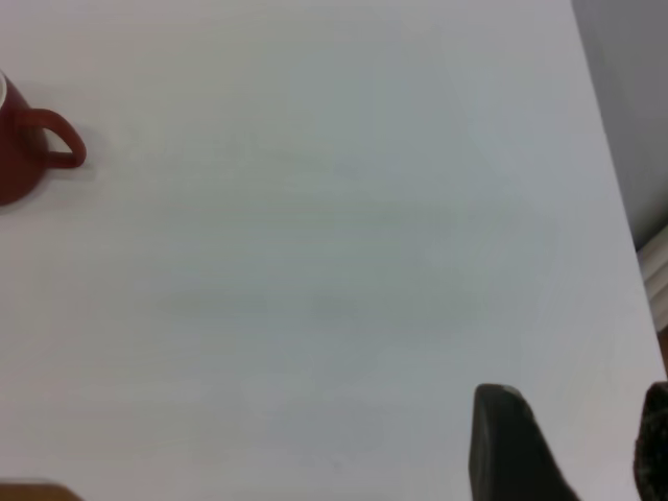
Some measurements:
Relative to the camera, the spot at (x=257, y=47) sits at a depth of 24 inches.
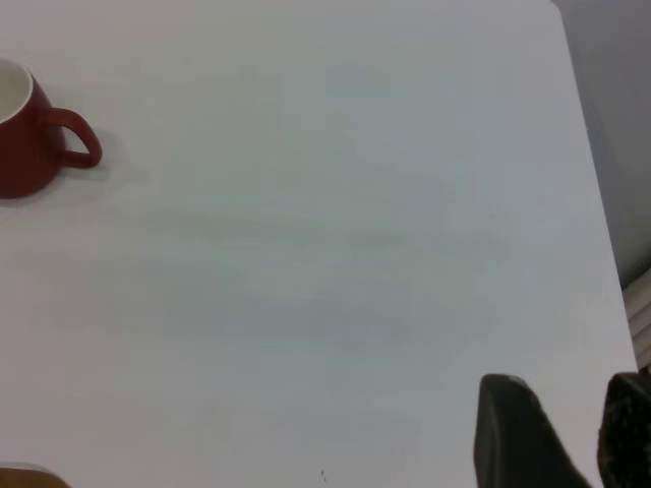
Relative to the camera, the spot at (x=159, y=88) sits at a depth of 24 inches.
